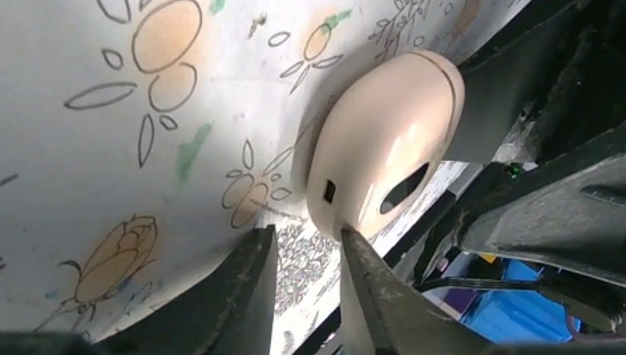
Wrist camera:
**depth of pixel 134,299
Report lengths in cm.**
11.7 cm

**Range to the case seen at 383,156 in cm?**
13.8 cm

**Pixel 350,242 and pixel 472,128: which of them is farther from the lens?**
pixel 472,128

